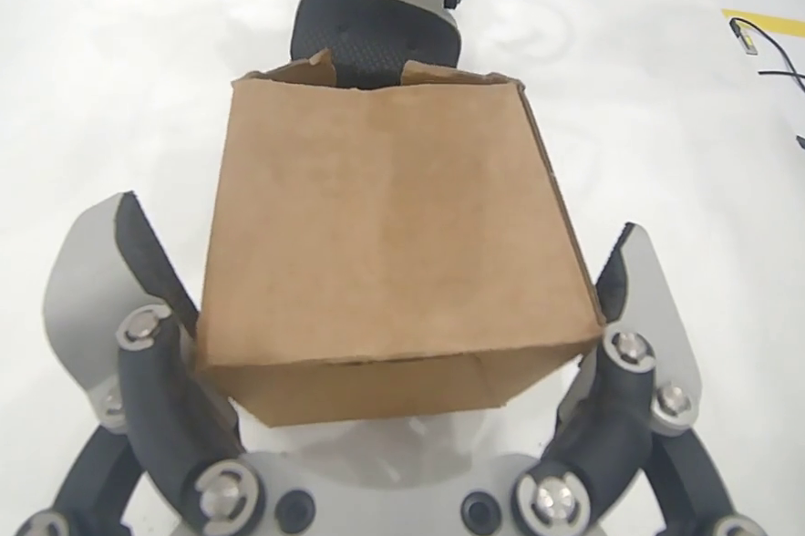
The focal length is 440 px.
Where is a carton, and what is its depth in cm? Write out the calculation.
Position in the image: (382, 154)
Endpoints: (208, 255), (572, 228)
Size in the image = √((572 − 208)² + (255 − 228)²) = 365 px
Actual size ≈ 8.0 cm
Distance from the camera = focal length × actual size / size in the image = 440 × 8.0 / 365 = 9.6 cm
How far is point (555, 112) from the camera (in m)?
0.240
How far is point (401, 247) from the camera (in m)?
0.091
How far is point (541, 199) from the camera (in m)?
0.103
